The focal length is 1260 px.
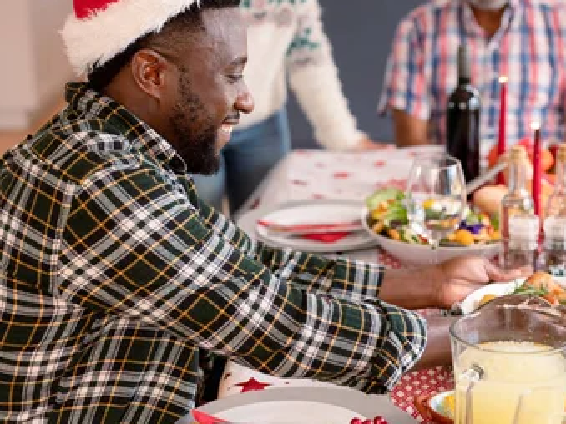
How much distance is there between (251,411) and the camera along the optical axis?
1461 mm

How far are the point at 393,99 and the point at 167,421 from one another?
177 centimetres

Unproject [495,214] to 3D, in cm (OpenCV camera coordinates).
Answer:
(37, 0, 218)

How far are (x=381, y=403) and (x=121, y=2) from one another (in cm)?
59

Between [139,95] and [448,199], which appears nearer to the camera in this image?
[139,95]

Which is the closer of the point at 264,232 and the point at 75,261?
the point at 75,261

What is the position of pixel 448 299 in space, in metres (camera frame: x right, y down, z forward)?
(0.24, 0.13, 1.79)

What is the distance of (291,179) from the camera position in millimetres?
2566

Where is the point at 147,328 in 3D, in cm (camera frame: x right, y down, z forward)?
(-16, 14, 153)

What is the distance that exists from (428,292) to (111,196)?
56cm

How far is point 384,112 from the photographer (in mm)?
3223

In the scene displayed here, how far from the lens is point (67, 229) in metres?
1.44

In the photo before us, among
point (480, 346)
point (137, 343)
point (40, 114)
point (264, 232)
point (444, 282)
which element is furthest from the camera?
point (40, 114)

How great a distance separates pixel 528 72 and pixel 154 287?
1.87m

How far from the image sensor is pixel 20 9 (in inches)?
229

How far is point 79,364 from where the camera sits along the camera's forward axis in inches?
60.4

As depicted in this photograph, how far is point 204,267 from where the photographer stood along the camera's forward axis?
143cm

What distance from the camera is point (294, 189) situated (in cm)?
250

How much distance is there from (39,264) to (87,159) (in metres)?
0.13

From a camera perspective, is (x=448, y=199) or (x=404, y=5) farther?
(x=404, y=5)

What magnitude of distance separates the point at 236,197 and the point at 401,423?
1989mm

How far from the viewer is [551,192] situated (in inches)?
80.2

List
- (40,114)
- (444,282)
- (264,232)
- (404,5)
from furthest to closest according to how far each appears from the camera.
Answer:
(40,114), (404,5), (264,232), (444,282)
